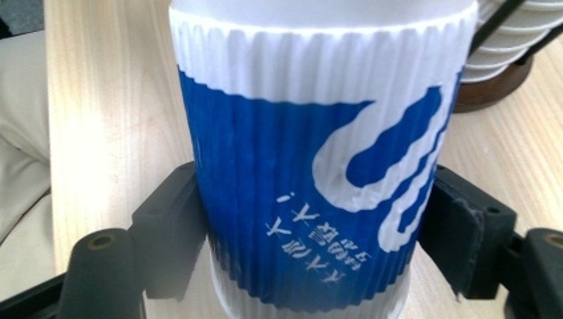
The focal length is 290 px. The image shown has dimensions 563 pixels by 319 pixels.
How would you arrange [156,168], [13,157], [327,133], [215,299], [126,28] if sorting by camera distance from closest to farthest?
[327,133], [215,299], [156,168], [126,28], [13,157]

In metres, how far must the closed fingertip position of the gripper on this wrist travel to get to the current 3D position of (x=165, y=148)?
0.12

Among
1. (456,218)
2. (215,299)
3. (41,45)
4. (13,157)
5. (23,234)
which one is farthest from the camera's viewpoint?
(41,45)

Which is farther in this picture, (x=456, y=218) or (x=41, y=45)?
(x=41, y=45)

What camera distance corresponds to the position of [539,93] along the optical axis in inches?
7.74

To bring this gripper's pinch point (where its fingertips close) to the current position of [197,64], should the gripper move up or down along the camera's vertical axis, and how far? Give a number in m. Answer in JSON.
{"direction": "up", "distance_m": 0.023}

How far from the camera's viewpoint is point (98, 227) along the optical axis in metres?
0.18

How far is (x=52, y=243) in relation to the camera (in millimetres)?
239

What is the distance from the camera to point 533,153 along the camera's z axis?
0.18m

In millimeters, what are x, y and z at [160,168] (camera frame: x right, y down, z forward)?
(-78, 6, 187)

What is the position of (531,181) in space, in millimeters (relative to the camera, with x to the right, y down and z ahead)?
(158, 14, 180)

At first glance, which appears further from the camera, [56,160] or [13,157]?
[13,157]

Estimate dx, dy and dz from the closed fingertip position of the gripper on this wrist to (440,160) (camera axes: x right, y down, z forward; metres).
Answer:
(0.094, -0.006, 0.073)

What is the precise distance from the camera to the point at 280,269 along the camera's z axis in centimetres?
6.5

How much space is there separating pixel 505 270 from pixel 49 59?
0.28m

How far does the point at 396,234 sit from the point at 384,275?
0.01 metres

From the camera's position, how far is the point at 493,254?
65mm

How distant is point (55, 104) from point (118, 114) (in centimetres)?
4.7

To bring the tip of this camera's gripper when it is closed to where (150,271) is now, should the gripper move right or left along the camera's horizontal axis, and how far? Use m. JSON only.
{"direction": "left", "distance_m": 0.039}

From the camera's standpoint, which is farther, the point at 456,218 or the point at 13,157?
the point at 13,157

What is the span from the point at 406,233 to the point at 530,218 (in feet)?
0.54

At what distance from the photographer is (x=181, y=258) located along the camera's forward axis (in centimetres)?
7.0

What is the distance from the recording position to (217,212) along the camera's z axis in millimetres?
68

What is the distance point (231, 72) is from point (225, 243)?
0.140ft

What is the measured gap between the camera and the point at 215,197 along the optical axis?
0.07m

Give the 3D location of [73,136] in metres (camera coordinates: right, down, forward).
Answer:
(-0.140, -0.015, 0.193)

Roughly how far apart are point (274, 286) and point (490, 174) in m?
0.18
